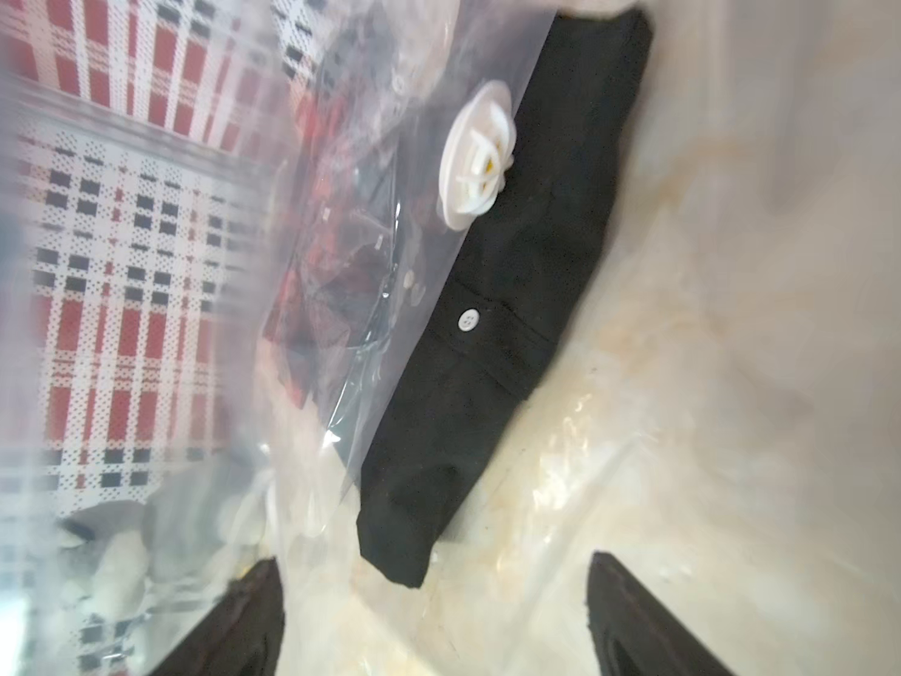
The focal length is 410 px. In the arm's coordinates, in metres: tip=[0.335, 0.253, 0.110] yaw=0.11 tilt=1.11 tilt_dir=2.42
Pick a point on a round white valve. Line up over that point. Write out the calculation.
Round white valve: at (476, 157)
Where the gripper would land: (643, 549)
Gap right in the picture ≈ -0.017 m
Gap up in the picture ≈ 0.139 m
Picture right, in the arm's axes = (cos(yaw), sin(yaw)) = (cos(0.11), sin(0.11)) = (0.994, 0.110)
Picture up, in the arm's axes = (-sin(yaw), cos(yaw)) = (-0.110, 0.994)
Move = gap right · picture right + gap up · picture up = -0.017 · (0.994, 0.110) + 0.139 · (-0.110, 0.994) = (-0.032, 0.136) m
Goal = tip + move = (0.335, 0.253) + (-0.032, 0.136) = (0.303, 0.389) m
Distance to move = √((-0.032)² + 0.136²) = 0.140 m
Lined up to begin with (within 0.02 m)? 0.140 ≥ 0.02, so no
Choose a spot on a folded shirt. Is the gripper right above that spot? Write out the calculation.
Folded shirt: at (506, 329)
Where the gripper would land: (643, 549)
Gap right in the picture ≈ -0.036 m
Gap up in the picture ≈ 0.083 m
Picture right, in the arm's axes = (cos(yaw), sin(yaw)) = (cos(0.11), sin(0.11)) = (0.994, 0.110)
Picture up, in the arm's axes = (-sin(yaw), cos(yaw)) = (-0.110, 0.994)
Move = gap right · picture right + gap up · picture up = -0.036 · (0.994, 0.110) + 0.083 · (-0.110, 0.994) = (-0.045, 0.079) m
Goal = tip + move = (0.335, 0.253) + (-0.045, 0.079) = (0.290, 0.332) m
Distance to move = √((-0.045)² + 0.079²) = 0.091 m
Lined up (within 0.02 m)? 0.091 ≥ 0.02, so no
